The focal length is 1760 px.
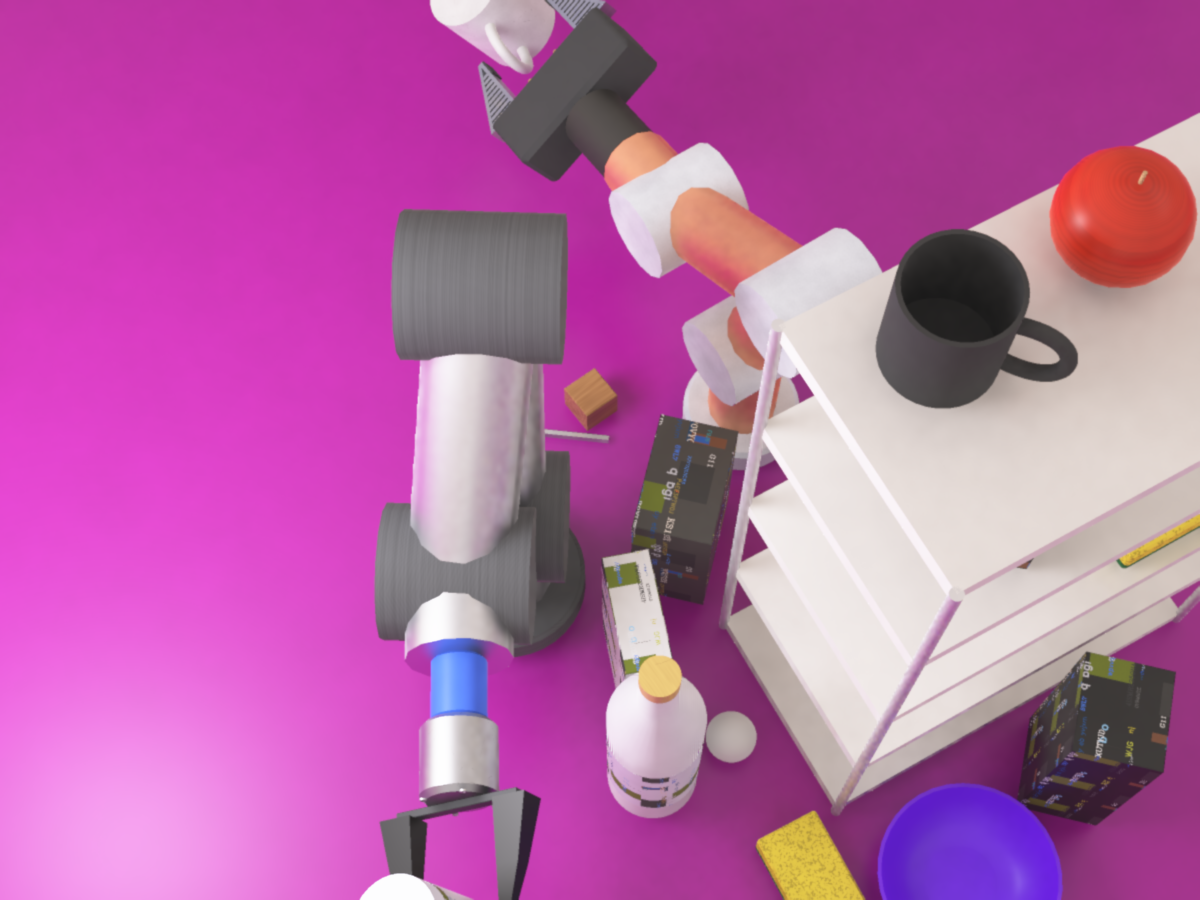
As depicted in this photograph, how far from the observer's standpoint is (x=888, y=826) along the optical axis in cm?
143.3

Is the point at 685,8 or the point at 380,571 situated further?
the point at 685,8

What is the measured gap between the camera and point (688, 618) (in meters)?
1.550

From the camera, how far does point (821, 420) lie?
1.148m

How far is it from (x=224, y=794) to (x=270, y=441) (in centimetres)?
32.7

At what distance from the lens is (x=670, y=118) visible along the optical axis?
1.755 m

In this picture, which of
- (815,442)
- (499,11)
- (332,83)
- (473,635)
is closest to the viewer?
(815,442)

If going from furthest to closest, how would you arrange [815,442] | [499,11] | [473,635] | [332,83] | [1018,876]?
1. [332,83]
2. [499,11]
3. [1018,876]
4. [473,635]
5. [815,442]

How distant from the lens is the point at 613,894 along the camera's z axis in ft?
4.778

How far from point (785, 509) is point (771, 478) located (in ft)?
1.080

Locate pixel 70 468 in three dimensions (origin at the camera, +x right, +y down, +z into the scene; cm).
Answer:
(-48.5, 1.7, 161.2)

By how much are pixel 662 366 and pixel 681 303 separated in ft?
0.227

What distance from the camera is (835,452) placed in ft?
3.737

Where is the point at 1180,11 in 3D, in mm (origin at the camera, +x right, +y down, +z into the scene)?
(595, -449, 1801)

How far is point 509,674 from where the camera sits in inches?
60.29

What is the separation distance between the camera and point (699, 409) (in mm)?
1591

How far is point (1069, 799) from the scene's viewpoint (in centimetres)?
142.1

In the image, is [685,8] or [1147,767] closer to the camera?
[1147,767]

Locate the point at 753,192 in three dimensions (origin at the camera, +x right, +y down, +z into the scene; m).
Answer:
(0.150, -0.252, 1.721)

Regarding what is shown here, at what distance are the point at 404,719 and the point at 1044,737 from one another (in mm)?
537

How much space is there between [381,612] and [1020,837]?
0.567 m

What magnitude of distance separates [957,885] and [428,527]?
0.544m

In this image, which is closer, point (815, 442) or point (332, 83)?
point (815, 442)
